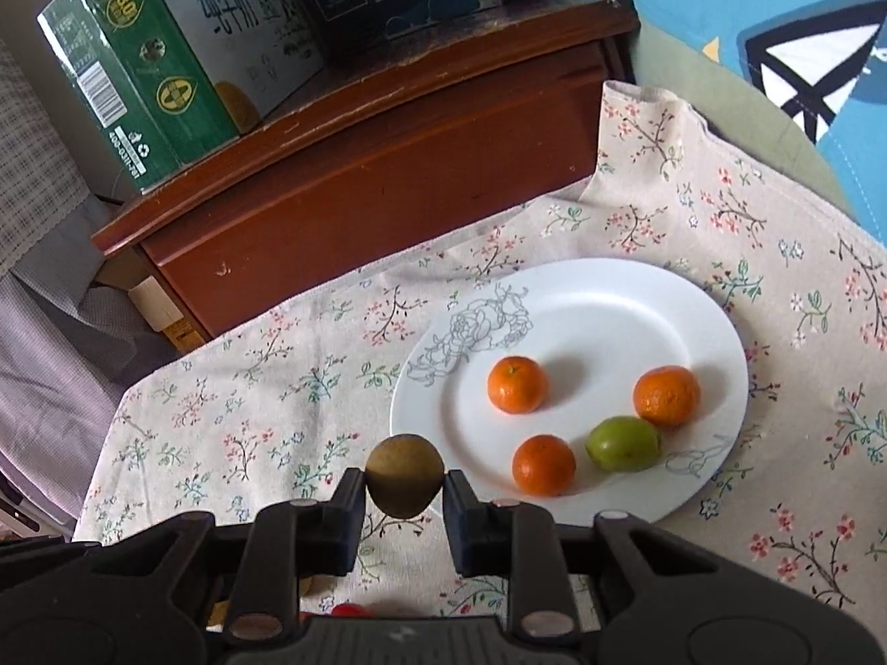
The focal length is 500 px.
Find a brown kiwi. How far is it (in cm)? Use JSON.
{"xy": [403, 474], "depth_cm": 14.2}
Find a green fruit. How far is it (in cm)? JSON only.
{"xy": [622, 442], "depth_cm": 20.6}
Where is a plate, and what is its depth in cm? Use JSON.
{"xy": [607, 289], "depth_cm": 30.3}
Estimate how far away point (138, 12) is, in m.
0.259
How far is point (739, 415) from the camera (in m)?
0.198
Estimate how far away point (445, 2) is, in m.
0.441
